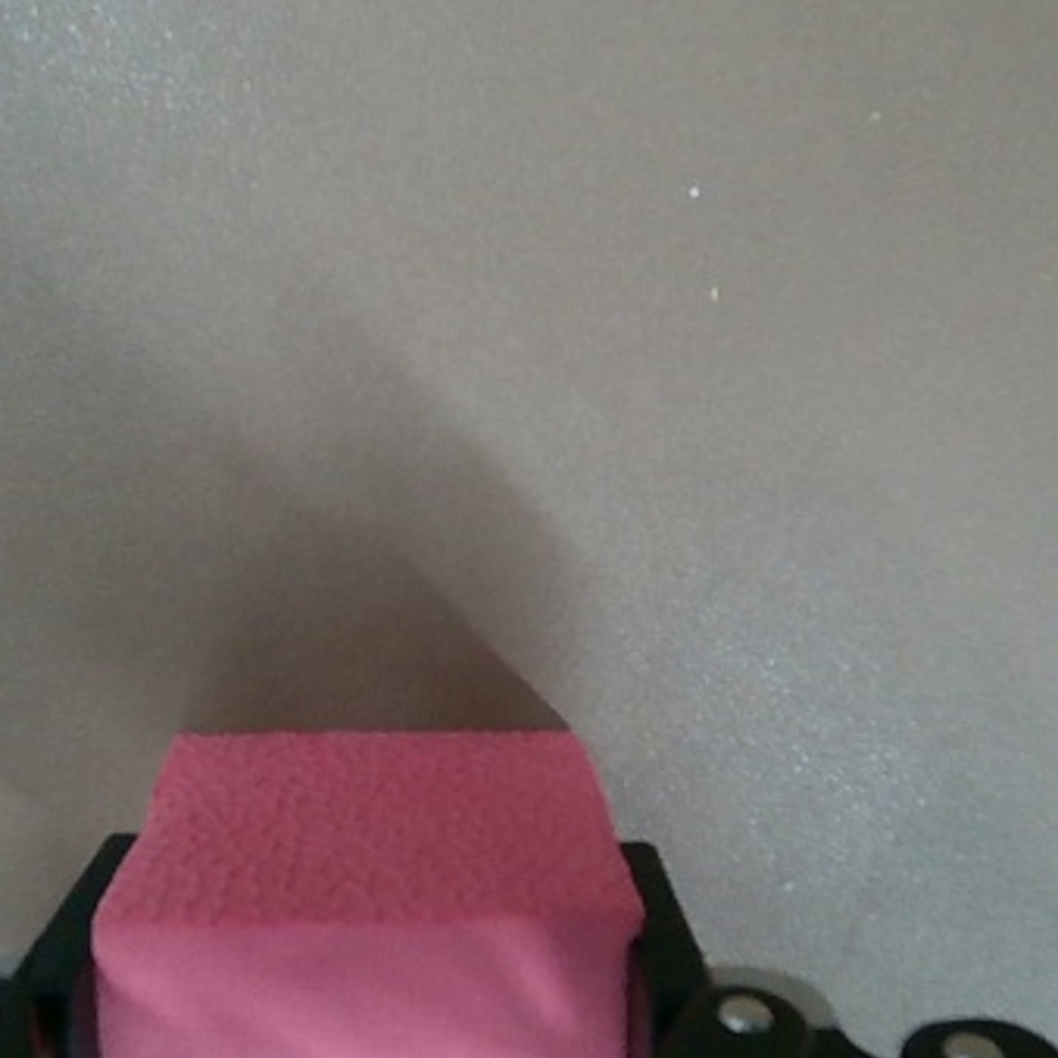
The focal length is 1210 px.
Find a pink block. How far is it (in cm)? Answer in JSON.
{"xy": [366, 931], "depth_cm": 12.4}
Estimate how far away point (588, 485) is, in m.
0.179
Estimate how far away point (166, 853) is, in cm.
14.1
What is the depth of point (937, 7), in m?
0.173
